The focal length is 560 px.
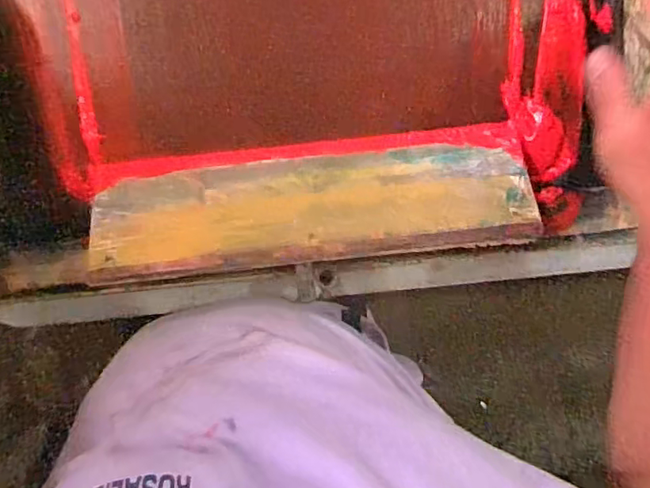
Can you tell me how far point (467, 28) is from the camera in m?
0.530

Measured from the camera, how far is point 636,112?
0.390 metres

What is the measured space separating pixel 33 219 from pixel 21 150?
0.212 ft

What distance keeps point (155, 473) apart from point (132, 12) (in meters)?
0.409

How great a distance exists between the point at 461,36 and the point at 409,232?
203 mm

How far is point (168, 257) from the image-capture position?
0.468 m

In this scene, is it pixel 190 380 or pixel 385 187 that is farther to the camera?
pixel 385 187

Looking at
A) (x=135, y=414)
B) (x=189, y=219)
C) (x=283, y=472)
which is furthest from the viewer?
(x=189, y=219)

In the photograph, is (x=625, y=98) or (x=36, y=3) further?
(x=36, y=3)

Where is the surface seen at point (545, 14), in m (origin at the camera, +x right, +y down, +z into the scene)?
(0.198, -0.206, 0.507)

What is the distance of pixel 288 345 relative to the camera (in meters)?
0.438

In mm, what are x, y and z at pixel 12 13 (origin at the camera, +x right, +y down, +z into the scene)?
(-273, -202, 492)

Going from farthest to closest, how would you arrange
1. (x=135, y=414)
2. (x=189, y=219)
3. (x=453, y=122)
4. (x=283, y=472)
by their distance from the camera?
(x=453, y=122), (x=189, y=219), (x=135, y=414), (x=283, y=472)

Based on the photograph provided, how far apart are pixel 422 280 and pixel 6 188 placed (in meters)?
0.399

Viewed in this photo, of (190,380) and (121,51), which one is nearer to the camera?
(190,380)

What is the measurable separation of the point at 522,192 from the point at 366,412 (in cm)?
24.5

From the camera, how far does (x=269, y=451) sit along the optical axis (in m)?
0.337

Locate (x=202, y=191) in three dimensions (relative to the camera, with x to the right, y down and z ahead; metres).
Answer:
(-0.110, -0.047, 0.505)

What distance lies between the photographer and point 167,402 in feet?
1.280

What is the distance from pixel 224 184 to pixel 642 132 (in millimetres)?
332

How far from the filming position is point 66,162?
1.742 feet

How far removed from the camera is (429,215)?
1.595ft

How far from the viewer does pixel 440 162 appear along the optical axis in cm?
50.9
